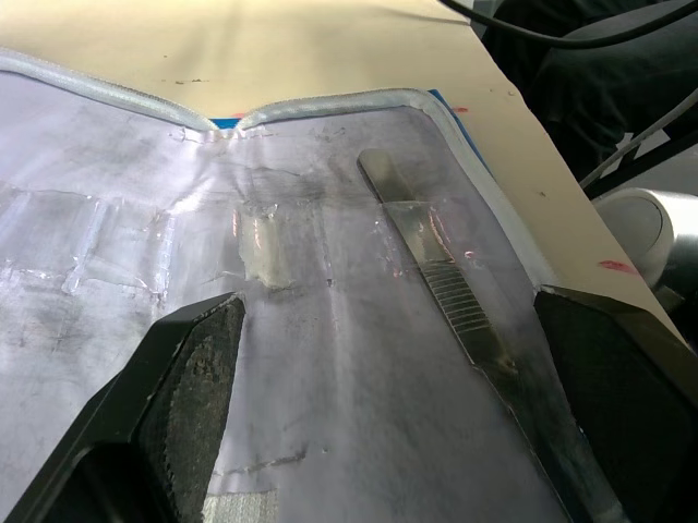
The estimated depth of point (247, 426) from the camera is 84 millimeters.
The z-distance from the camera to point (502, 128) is 170 millimeters.
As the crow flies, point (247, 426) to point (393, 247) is 59 millimeters.
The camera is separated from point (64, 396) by 84 millimeters.
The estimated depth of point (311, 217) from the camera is 124 millimeters.
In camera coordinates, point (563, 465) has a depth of 79 millimeters.
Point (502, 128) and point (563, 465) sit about 129 millimeters from each other.
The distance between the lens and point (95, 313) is 97 millimeters.
